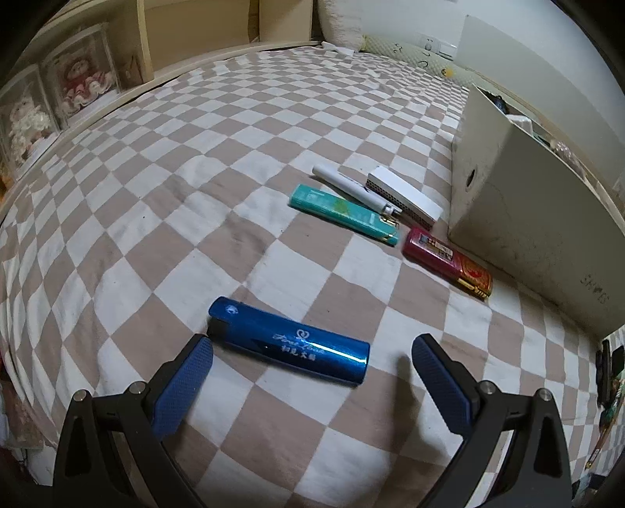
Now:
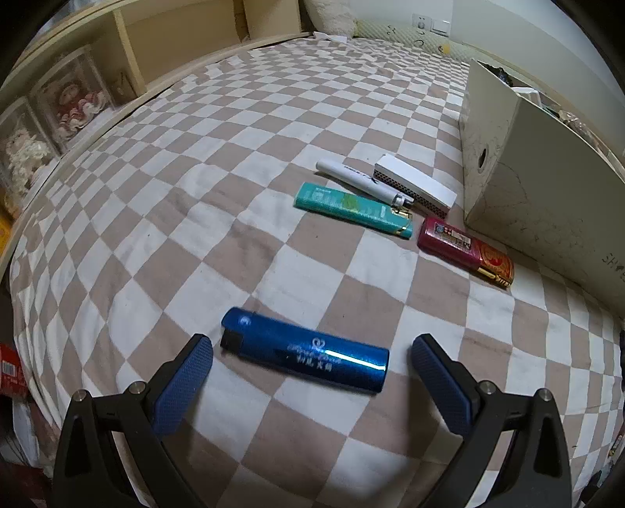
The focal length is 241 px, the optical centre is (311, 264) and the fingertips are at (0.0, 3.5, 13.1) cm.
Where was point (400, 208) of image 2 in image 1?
[388, 217]
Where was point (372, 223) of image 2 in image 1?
[361, 228]
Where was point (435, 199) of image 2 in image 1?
[422, 212]
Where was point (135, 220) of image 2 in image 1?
[131, 201]
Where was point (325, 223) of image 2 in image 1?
[316, 224]
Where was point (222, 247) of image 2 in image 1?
[216, 236]
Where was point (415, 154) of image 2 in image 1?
[406, 169]
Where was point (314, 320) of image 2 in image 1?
[299, 312]
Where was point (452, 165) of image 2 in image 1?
[441, 183]
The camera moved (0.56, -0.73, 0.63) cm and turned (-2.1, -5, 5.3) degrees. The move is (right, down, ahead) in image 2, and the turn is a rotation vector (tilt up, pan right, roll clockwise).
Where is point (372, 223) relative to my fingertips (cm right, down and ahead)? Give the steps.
In image 1: (361, 228)
Lens distortion: small
Corrected for the turn = (361, 228) rotated by (2.1, 5, -5.3) degrees = (380, 212)
Parallax in y = 212 - 223 = -11 px
Pixels from centre = 212 - 264 = -52 px
Depth = (focal length * move down - pixels from centre * move ahead) / parallax = (241 * (-0.73) - (-52) * 0.63) / (-11) = (-175.93 - (-32.76)) / (-11) = -143.17 / (-11) = 13.0 cm
Right of the camera = (x - centre x) * depth / focal length = (372 - 311) * 13.0 / 241 = 3.3 cm
Down from the camera = (y - centre y) * depth / focal length = (223 - 264) * 13.0 / 241 = -2.2 cm
From the fingertips = (right, down, depth) - fingertips = (3.3, -2.2, 13.0) - (0.0, 3.5, 13.1) = (3.3, -5.7, -0.1) cm
Between the fingers? no
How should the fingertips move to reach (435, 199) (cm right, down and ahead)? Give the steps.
In image 1: (422, 212)
Lens distortion: too large to triangulate
Depth by eye: about 13.9 cm
Right of the camera: about 8.1 cm
Down from the camera: about -4.2 cm
From the fingertips = (right, down, depth) - fingertips = (8.1, -4.2, 13.9) - (0.0, 3.5, 13.1) = (8.1, -7.7, 0.8) cm
Between the fingers? no
